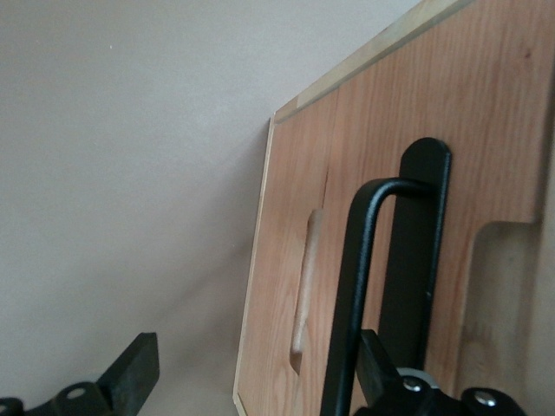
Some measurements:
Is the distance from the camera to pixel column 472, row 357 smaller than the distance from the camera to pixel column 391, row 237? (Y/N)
Y

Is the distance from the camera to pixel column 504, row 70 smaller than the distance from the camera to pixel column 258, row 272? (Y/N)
Y

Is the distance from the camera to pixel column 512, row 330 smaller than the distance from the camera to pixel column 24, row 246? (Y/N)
Y

